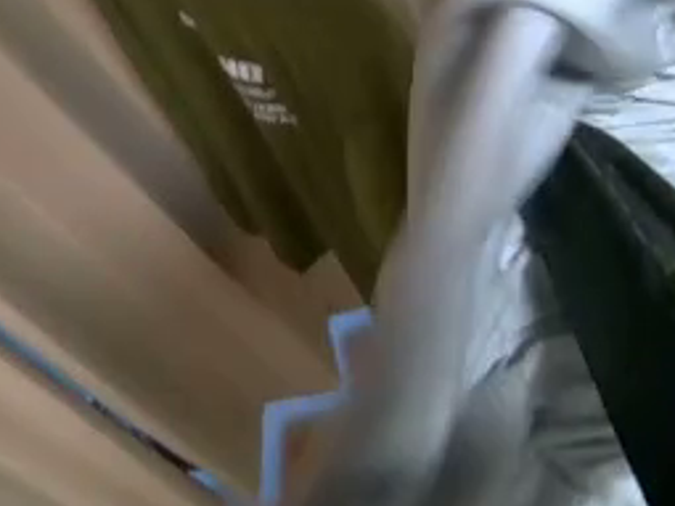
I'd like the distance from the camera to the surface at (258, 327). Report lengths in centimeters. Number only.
105.2
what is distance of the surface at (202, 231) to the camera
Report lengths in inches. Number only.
35.4
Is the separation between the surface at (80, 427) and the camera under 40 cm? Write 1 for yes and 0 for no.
0
